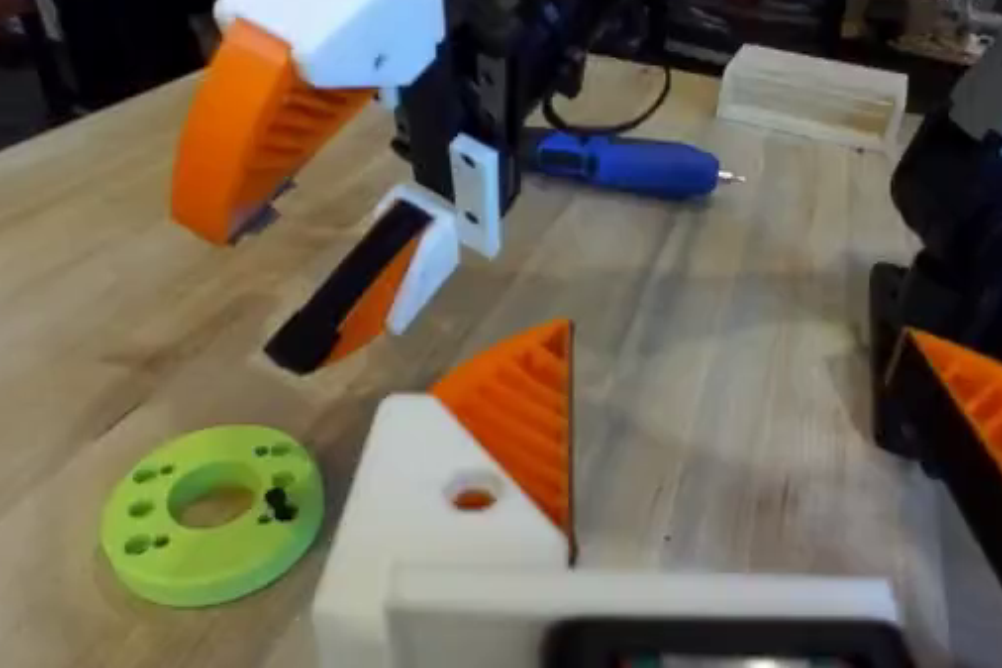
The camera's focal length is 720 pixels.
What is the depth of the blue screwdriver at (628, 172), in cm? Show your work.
Physical size ≈ 4.2 cm
Opposite edges: (626, 191), (632, 139)
Size in the image = √((632 - 626)² + (191 - 139)²) = 52 px
Distance from the camera = focal length · physical size / size in the image = 720 · 4.2 / 52 = 58.2 cm
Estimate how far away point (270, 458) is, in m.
0.335
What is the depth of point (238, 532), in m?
0.303
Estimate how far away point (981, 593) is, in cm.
33.2
